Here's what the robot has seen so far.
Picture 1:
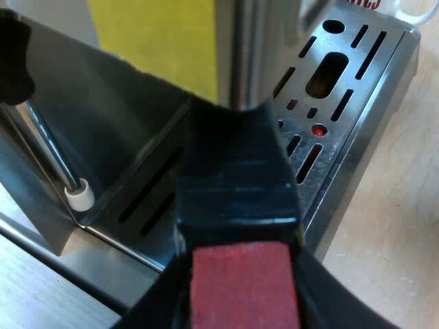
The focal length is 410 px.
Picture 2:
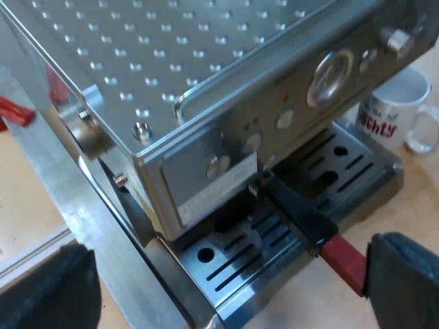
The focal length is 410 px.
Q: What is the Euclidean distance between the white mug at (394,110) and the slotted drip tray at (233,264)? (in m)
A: 0.284 metres
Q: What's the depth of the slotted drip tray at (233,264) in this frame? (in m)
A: 0.463 metres
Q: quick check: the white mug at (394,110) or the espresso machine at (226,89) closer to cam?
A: the espresso machine
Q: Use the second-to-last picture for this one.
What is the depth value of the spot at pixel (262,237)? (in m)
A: 0.082 metres
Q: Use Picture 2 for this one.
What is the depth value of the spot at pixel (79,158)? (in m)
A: 0.575 metres
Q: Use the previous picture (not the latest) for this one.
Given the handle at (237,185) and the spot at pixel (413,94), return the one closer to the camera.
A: the handle at (237,185)
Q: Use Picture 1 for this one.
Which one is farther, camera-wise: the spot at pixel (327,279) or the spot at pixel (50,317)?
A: the spot at pixel (50,317)
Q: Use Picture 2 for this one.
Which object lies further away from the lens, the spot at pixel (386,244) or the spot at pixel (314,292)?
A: the spot at pixel (314,292)
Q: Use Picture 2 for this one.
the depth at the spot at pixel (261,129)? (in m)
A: 0.278 metres
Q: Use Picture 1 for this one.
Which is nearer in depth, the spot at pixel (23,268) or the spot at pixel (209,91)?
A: the spot at pixel (209,91)
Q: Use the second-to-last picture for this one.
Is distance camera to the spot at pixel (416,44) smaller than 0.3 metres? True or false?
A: false
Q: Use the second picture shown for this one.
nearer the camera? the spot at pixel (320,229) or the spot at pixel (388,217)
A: the spot at pixel (320,229)
